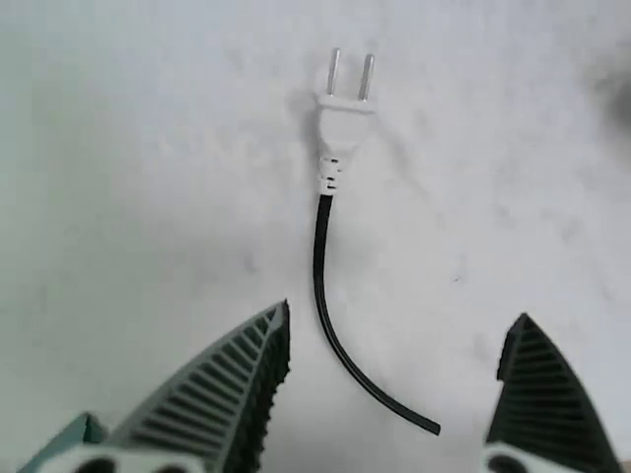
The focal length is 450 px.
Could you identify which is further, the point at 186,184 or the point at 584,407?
the point at 186,184

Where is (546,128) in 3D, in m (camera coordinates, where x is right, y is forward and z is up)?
(0.080, 0.149, 0.034)

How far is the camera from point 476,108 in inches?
5.93

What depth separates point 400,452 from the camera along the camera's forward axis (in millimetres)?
201

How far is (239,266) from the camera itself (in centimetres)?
18.3

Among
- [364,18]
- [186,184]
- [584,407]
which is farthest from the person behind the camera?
[186,184]

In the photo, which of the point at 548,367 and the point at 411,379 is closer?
the point at 548,367

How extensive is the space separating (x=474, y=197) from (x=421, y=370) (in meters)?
0.075

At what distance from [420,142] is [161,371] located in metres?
0.150

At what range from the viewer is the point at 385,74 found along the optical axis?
0.154 metres

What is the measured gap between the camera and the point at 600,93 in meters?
0.144

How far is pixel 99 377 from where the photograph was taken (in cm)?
21.2

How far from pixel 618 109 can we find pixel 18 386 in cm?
27.9

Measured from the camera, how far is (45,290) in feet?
0.658

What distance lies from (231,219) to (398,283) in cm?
7.1

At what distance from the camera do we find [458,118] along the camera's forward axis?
0.153 m

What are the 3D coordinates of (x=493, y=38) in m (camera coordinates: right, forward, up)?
(0.059, 0.143, 0.061)

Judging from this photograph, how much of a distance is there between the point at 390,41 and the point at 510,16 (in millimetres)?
37

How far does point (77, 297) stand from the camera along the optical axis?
0.199m

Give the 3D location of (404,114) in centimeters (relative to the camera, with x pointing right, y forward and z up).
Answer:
(3.4, 15.5, 4.0)

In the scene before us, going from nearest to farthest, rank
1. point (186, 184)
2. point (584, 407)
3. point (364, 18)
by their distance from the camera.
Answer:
1. point (584, 407)
2. point (364, 18)
3. point (186, 184)
